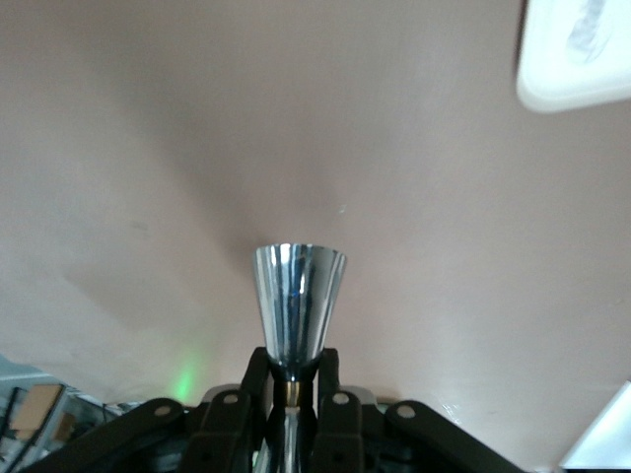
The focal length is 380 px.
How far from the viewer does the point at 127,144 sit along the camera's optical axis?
372 mm

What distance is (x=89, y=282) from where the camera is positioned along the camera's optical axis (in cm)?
55.5

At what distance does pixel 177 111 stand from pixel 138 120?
1.62 inches

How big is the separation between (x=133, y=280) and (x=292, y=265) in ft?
1.573

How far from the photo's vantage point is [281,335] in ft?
0.466

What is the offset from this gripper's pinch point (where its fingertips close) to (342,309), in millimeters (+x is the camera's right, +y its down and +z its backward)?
(47, 44, -421)

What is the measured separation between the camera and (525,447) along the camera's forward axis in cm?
113.0

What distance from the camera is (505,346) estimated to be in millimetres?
653

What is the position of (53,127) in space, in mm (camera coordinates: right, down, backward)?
(-252, -108, -360)

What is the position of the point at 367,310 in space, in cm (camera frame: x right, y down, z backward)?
(7.4, 10.7, -58.5)

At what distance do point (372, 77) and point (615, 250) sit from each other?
37.7 centimetres

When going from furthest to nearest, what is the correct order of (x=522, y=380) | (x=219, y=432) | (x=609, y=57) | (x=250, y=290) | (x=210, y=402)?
(x=522, y=380), (x=250, y=290), (x=609, y=57), (x=210, y=402), (x=219, y=432)

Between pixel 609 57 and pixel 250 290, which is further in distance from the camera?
pixel 250 290

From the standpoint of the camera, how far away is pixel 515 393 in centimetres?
81.4

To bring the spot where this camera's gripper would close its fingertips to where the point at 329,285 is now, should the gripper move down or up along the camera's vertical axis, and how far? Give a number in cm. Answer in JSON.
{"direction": "up", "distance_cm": 4.5}

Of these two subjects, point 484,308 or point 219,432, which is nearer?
point 219,432

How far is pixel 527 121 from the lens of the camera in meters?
0.336

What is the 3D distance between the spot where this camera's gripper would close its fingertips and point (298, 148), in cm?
25.4

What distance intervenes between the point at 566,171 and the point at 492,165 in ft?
0.246

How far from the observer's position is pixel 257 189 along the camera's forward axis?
409mm

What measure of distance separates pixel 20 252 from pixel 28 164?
177mm

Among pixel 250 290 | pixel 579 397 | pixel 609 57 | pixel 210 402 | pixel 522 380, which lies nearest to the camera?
pixel 210 402

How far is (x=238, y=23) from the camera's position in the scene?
28.6 centimetres

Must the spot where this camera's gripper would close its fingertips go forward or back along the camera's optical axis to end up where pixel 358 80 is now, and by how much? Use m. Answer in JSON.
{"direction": "forward", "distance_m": 0.151}

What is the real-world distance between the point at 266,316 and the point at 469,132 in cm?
28.5

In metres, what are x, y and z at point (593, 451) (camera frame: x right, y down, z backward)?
(0.817, 0.629, -1.131)
